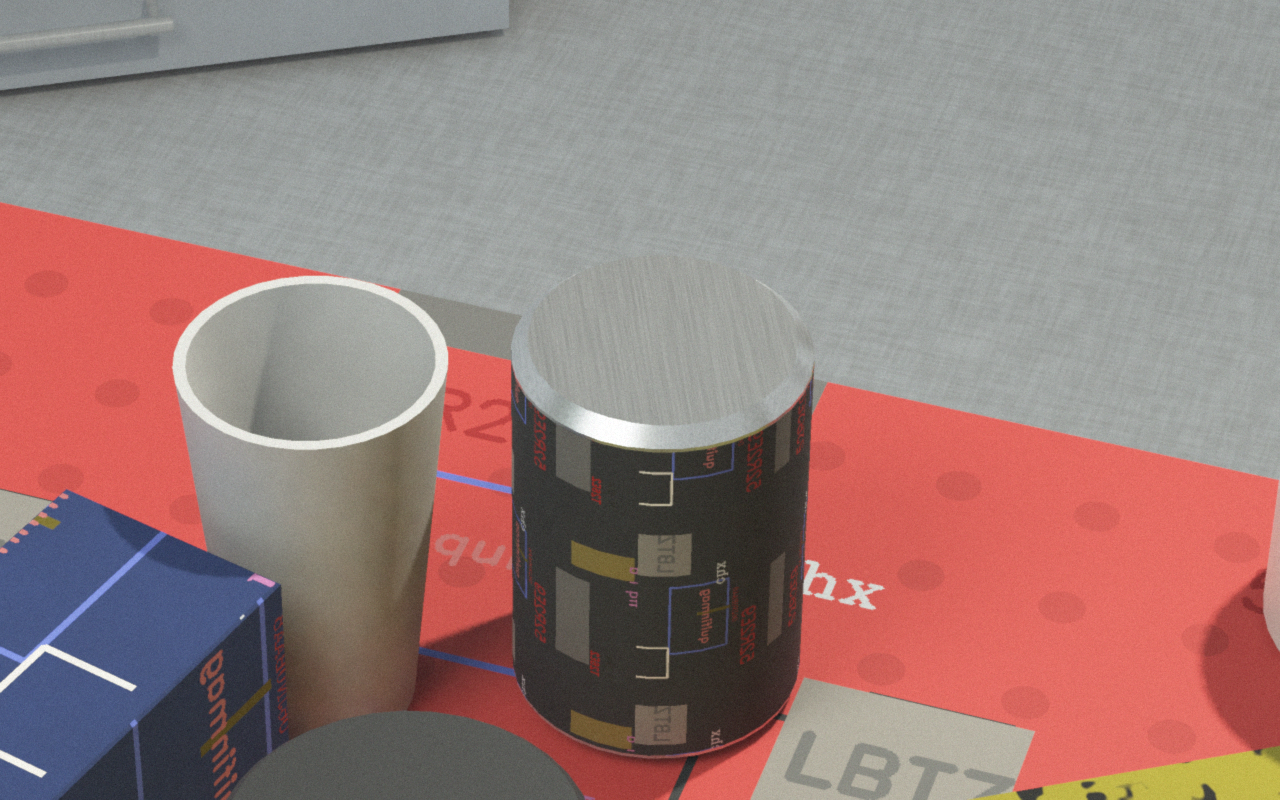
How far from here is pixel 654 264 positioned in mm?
1120

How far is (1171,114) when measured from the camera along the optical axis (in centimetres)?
290.9

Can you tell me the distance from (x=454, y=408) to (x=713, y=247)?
155.3cm

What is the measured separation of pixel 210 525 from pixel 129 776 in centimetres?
8.3

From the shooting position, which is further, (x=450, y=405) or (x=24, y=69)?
(x=24, y=69)

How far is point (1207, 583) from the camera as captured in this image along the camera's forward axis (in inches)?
47.10

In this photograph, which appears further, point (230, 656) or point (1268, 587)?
point (1268, 587)

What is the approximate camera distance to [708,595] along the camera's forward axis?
1.104 meters

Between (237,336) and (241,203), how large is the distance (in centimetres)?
171.7

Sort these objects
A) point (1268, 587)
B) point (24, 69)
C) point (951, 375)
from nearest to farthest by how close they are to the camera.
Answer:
point (1268, 587) < point (951, 375) < point (24, 69)

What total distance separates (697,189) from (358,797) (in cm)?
191.9

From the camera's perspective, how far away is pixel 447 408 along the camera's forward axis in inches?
49.13

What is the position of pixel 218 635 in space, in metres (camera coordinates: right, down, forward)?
(-0.099, 0.055, 1.063)

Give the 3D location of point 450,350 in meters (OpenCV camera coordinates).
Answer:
(-0.053, -0.014, 1.267)

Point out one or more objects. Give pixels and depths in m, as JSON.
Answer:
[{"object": "can", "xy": [659, 504], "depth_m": 1.082}]

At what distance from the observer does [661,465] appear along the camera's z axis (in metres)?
1.075

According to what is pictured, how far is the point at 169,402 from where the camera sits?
1248 millimetres

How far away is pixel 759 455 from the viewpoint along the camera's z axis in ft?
3.555
